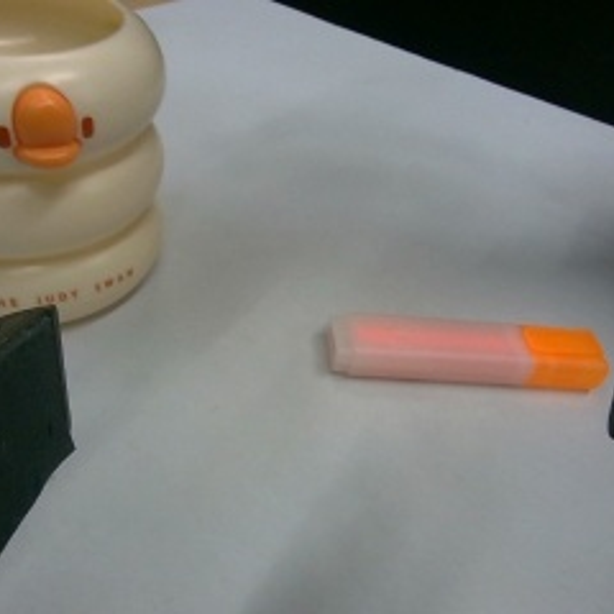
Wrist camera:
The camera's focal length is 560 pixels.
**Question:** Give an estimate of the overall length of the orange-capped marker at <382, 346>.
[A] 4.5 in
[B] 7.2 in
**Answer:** A

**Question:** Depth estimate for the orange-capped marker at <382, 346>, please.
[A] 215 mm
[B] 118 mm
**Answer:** A

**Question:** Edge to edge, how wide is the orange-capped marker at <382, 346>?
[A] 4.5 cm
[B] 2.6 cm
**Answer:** B

